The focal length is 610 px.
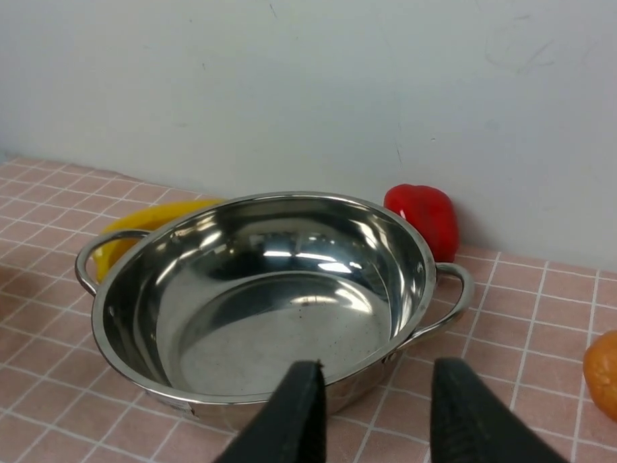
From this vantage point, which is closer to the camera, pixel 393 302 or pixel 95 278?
pixel 393 302

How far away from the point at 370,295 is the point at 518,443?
1.622ft

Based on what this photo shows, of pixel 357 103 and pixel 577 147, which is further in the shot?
pixel 357 103

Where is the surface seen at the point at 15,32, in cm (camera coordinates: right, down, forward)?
(-37.3, -25.5, 82.4)

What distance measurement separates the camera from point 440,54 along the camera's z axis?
1.825 ft

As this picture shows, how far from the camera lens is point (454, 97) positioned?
572 millimetres

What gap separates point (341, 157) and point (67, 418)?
0.368 meters

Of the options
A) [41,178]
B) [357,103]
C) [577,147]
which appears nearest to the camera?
[577,147]

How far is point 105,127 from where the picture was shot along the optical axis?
2.753 feet

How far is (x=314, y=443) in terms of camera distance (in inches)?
3.80

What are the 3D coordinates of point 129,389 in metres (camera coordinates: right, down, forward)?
(-0.150, 0.134, 0.528)

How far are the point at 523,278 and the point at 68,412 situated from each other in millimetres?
423

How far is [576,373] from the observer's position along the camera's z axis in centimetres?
47.4

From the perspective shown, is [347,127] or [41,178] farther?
[41,178]

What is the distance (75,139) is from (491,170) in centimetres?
58.5

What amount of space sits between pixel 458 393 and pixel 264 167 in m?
0.656

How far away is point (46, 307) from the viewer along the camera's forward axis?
0.643 metres

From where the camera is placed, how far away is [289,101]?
2.191 feet

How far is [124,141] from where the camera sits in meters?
0.837

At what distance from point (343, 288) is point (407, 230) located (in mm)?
97

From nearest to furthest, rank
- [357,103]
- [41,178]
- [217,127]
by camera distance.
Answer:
[357,103] < [217,127] < [41,178]

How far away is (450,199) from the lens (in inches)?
24.92

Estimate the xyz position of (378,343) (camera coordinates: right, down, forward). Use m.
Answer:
(0.061, 0.098, 0.527)
